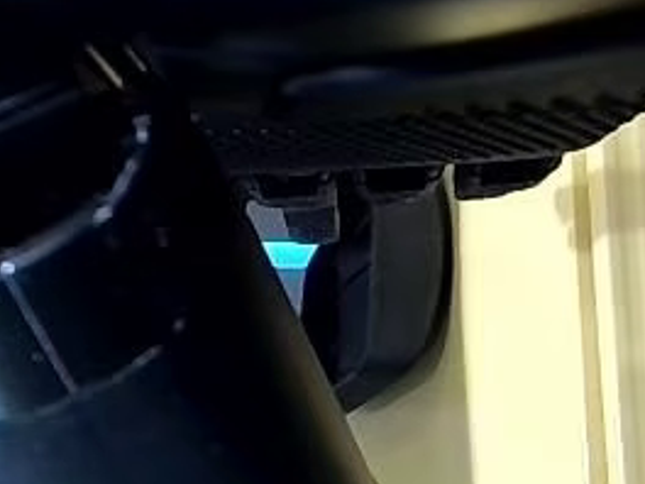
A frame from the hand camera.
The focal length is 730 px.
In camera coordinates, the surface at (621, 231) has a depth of 26.1 centimeters.
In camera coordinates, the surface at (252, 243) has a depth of 6.5 centimeters.
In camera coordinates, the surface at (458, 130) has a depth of 7.9 centimeters.
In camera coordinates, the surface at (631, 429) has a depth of 24.3 centimeters.
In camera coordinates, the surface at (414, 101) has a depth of 6.7 centimeters.
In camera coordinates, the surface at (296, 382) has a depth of 6.6 centimeters.
